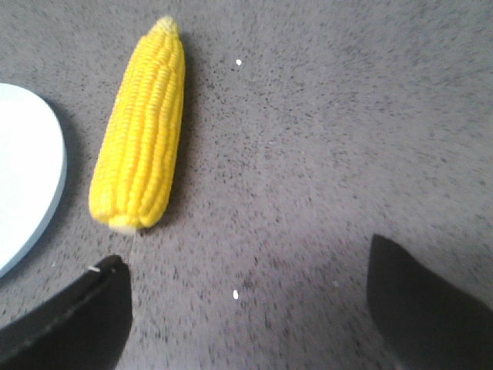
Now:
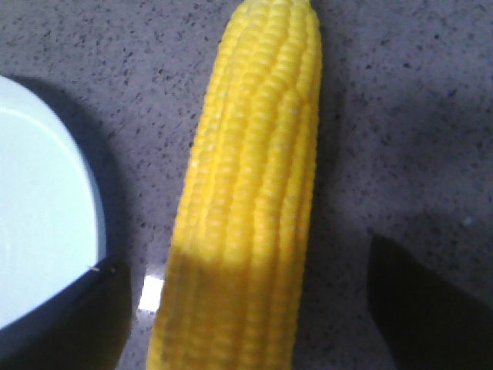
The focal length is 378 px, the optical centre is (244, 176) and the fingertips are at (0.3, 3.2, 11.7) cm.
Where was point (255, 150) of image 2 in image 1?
[146, 86]
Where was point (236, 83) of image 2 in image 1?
[138, 63]
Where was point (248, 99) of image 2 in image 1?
[143, 68]
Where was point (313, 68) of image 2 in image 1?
[178, 60]
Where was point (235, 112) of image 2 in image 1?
[137, 73]
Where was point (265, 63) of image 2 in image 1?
[152, 54]
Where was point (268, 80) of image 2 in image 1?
[153, 60]
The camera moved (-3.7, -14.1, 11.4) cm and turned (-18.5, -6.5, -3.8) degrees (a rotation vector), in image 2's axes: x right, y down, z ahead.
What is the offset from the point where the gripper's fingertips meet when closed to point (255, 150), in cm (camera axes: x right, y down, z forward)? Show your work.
In image 1: (146, 86)
Lens distortion: small
Corrected for the turn = (146, 86) rotated by (18.5, 6.5, 3.8) degrees = (191, -61)
Parallax in y = -61 − 150 = -211 px
Pixels from centre = -61 − 176 = -237 px
Depth = (focal length × move down − pixels from centre × move ahead) ÷ parallax = (378 × (-14.1) − (-237) × 11.4) ÷ (-211) = (-5329.8 − (-2701.8)) ÷ (-211) = -2628 ÷ (-211) = 12.5 cm
Right of the camera = (x − centre x) × depth ÷ focal length = (255 − 244) × 12.5 ÷ 378 = 0.4 cm
Down from the camera = (y − centre y) × depth ÷ focal length = (150 − 176) × 12.5 ÷ 378 = -0.9 cm
From the fingertips = (right, down, depth) − fingertips = (0.4, -0.9, 12.5) − (0.3, 3.2, 11.7) = (0.1, -4.1, 0.8) cm
Between the fingers? no
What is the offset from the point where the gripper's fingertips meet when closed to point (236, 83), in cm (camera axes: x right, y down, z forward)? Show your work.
In image 1: (138, 63)
Lens distortion: small
Corrected for the turn = (138, 63) rotated by (18.5, 6.5, 3.8) degrees = (183, -91)
Parallax in y = -91 − 83 = -174 px
Pixels from centre = -91 − 176 = -267 px
Depth = (focal length × move down − pixels from centre × move ahead) ÷ parallax = (378 × (-14.1) − (-267) × 11.4) ÷ (-174) = (-5329.8 − (-3043.8)) ÷ (-174) = -2286 ÷ (-174) = 13.1 cm
Right of the camera = (x − centre x) × depth ÷ focal length = (236 − 244) × 13.1 ÷ 378 = -0.3 cm
Down from the camera = (y − centre y) × depth ÷ focal length = (83 − 176) × 13.1 ÷ 378 = -3.2 cm
From the fingertips = (right, down, depth) − fingertips = (-0.3, -3.2, 13.1) − (0.3, 3.2, 11.7) = (-0.6, -6.4, 1.4) cm
Between the fingers? no
